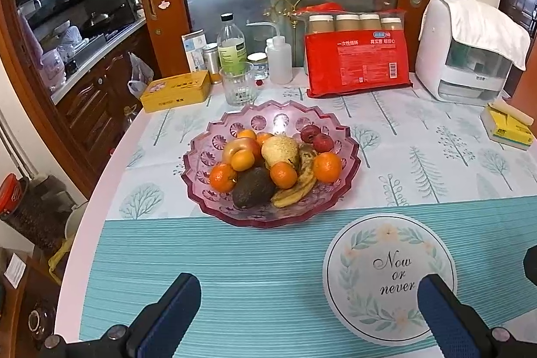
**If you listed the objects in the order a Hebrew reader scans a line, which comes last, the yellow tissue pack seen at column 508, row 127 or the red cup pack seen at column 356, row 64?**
The red cup pack.

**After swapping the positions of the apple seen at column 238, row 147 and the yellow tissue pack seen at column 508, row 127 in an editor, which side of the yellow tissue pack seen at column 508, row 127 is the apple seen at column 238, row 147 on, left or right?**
Right.

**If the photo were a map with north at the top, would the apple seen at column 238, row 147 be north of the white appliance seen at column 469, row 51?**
No.

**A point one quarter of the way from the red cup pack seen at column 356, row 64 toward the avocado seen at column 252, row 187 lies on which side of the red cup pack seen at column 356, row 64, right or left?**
Left.

